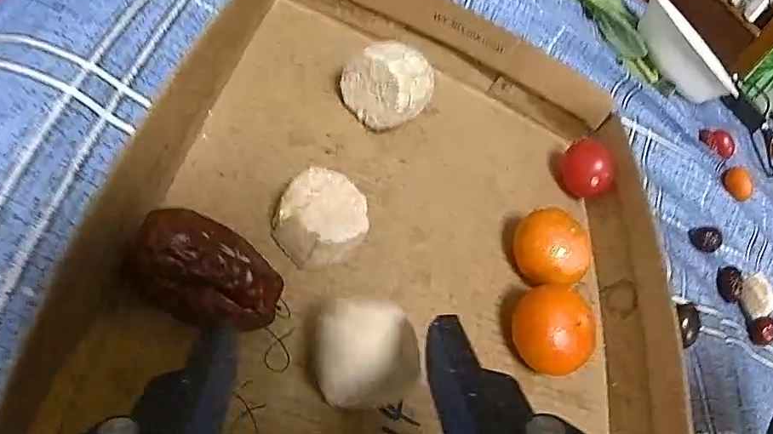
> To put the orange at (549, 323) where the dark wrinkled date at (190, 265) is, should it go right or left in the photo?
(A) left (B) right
(A) left
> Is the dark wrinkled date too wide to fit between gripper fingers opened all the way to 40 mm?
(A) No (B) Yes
(A) No
